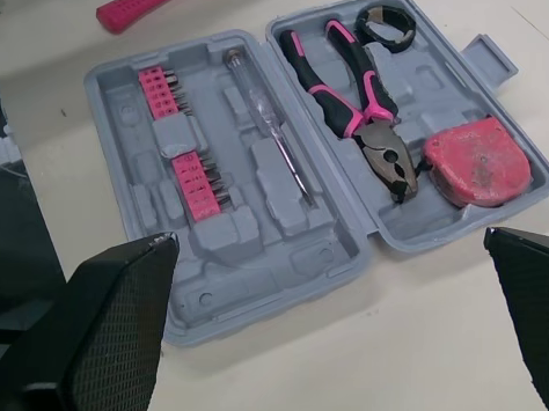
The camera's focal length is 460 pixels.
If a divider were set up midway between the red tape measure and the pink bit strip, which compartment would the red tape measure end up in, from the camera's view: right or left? right
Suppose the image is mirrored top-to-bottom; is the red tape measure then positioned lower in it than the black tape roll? no
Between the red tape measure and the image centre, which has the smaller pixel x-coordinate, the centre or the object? the centre
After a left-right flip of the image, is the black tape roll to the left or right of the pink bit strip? left
